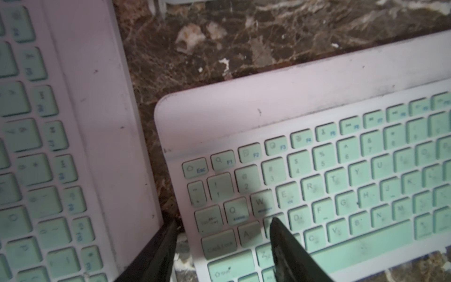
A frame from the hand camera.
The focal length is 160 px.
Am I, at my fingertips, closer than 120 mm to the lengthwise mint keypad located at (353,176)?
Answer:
Yes.
